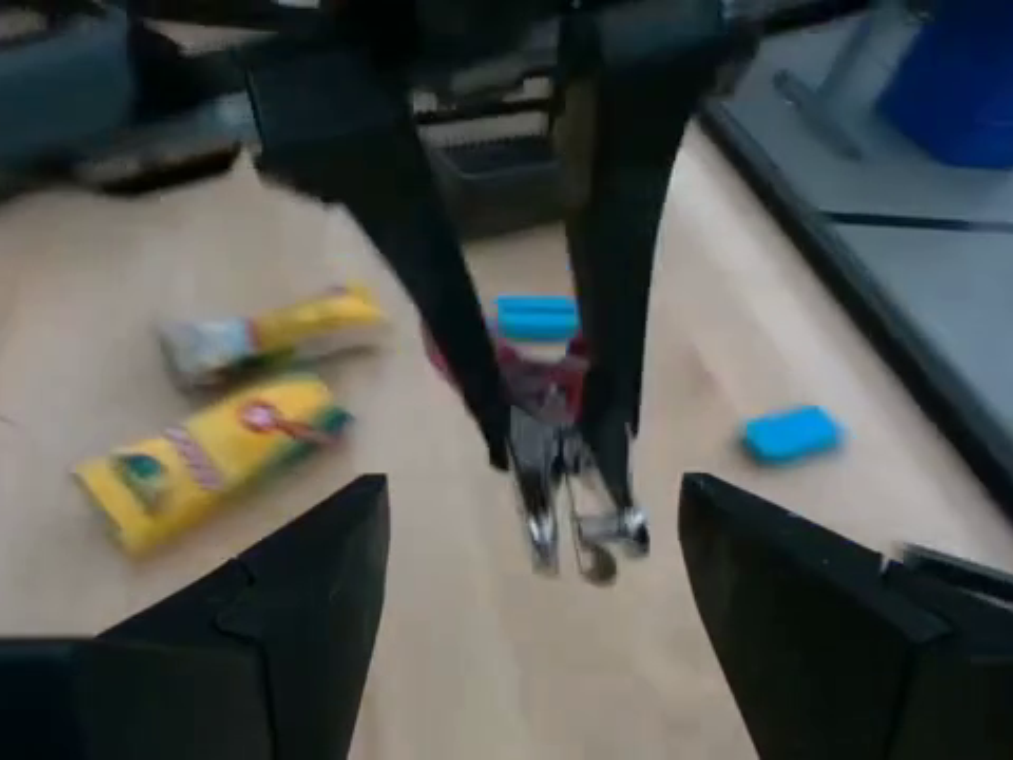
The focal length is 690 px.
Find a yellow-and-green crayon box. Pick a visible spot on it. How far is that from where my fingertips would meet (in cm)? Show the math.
Where the fingertips would meet: pixel (535, 502), depth ≈ 10.9 cm
Yellow-and-green crayon box: pixel (165, 478), depth ≈ 23.7 cm
Forward = object depth - fingertip depth = 23.7 - 10.9 = 12.8 cm
Right of the fingertips ≈ -11.5 cm
Down from the fingertips ≈ 1.4 cm
Distance = √(forward² + right² + down²) = √(12.8² + (-11.5)² + 1.4²) = 17.3 cm
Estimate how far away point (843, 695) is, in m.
0.068
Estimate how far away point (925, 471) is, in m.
0.336
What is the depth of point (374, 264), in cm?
36.7
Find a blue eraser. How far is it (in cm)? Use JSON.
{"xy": [794, 433], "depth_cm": 32.2}
